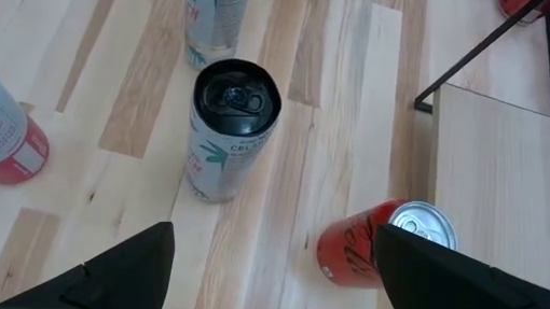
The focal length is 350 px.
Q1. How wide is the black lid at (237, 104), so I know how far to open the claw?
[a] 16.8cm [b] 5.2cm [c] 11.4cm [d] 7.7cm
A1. [b] 5.2cm

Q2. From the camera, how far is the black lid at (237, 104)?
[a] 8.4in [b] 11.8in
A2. [a] 8.4in

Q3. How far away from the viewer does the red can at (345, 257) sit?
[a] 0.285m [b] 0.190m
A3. [a] 0.285m

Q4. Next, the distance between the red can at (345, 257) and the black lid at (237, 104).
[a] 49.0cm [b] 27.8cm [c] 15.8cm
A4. [c] 15.8cm

